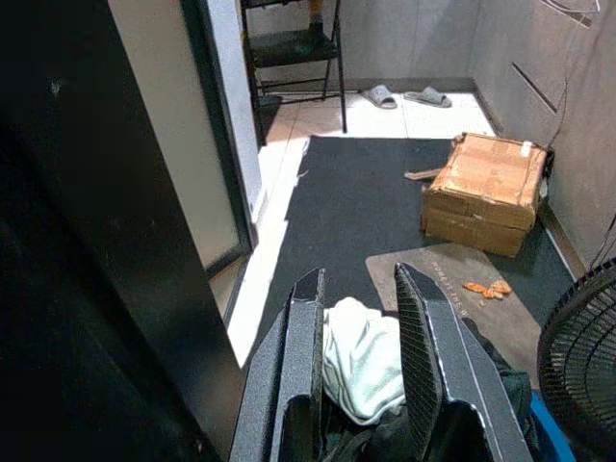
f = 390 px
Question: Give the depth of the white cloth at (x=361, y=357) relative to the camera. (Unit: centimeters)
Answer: approximately 36.7 cm

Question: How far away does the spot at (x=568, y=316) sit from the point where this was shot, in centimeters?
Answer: approximately 46.6 cm

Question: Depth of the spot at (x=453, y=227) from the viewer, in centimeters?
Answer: approximately 117.4 cm

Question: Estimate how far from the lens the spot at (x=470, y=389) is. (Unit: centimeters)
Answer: approximately 6.8 cm

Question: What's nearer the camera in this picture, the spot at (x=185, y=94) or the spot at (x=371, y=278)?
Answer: the spot at (x=185, y=94)

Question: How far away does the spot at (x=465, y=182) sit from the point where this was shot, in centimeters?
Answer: approximately 113.9 cm

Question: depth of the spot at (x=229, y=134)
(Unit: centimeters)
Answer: approximately 99.7 cm

